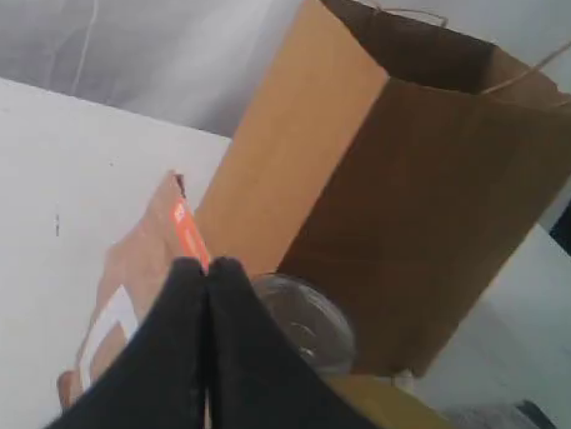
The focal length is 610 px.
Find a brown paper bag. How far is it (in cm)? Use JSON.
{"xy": [382, 181], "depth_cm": 40.4}
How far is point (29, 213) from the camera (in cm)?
55.1
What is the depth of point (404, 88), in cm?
37.1
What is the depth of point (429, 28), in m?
0.522
